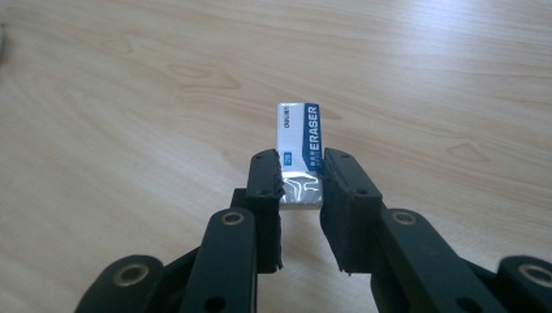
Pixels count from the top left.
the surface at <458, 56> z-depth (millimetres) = 197
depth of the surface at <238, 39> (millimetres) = 221
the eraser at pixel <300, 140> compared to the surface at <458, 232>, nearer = eraser at pixel <300, 140>
